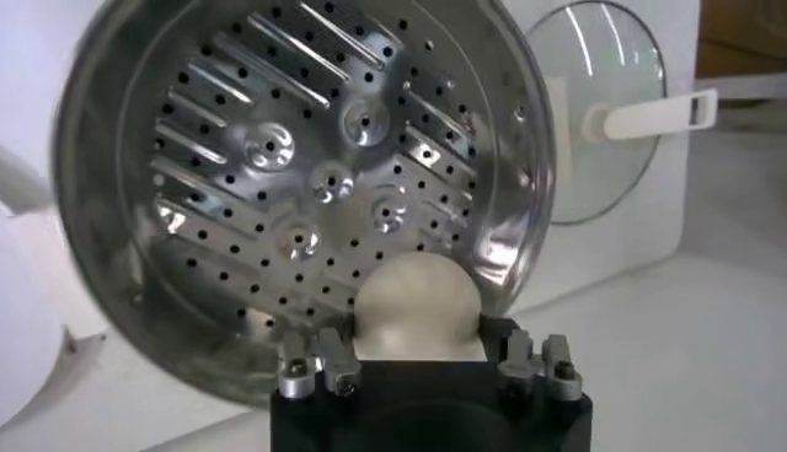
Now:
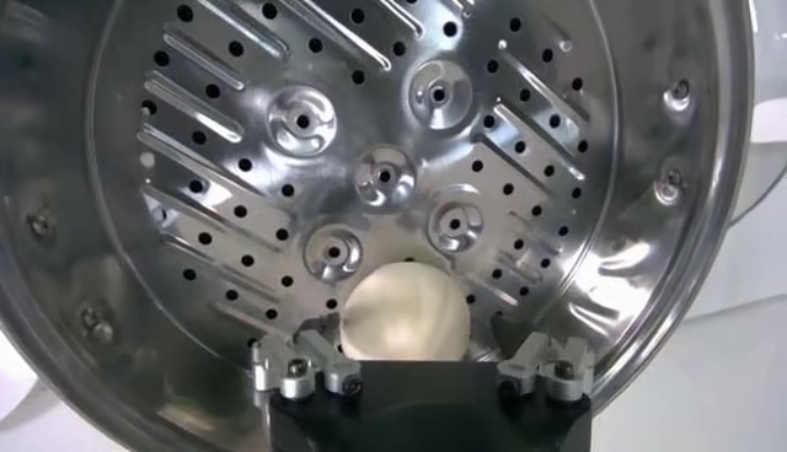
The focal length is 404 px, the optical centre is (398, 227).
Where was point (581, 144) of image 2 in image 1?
[470, 150]
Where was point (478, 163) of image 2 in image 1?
[398, 168]
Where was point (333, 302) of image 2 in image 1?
[300, 276]
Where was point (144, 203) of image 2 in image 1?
[157, 211]
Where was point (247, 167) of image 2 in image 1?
[231, 181]
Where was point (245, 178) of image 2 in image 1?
[230, 189]
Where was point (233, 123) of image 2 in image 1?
[219, 150]
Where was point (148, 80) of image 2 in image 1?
[158, 124]
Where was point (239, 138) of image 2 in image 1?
[224, 160]
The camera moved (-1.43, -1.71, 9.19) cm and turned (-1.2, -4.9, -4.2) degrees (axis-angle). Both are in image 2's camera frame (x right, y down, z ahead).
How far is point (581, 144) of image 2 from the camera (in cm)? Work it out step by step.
In image 1: (470, 150)
Lens distortion: small
With the camera's turn undone = (470, 150) rotated by (1.2, 4.9, 4.2) degrees = (513, 146)
Shift in x = 513 - 581 = -68 px
Pixels from centre = 513 - 398 = 115 px
Depth = (focal length × move right - pixels from centre × move ahead) / shift = (404 × (-1.43) - 115 × 9.19) / (-68) = (-577.72 - 1056.85) / (-68) = -1634.57 / (-68) = 24.0 cm
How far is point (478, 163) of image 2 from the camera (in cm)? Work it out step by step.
In image 1: (398, 168)
Lens distortion: small
With the camera's turn undone = (398, 168) rotated by (1.2, 4.9, 4.2) degrees = (437, 161)
Shift in x = 437 - 478 = -41 px
Pixels from centre = 437 - 398 = 39 px
Depth = (focal length × move right - pixels from centre × move ahead) / shift = (404 × (-1.43) - 39 × 9.19) / (-41) = (-577.72 - 358.41) / (-41) = -936.13 / (-41) = 22.8 cm
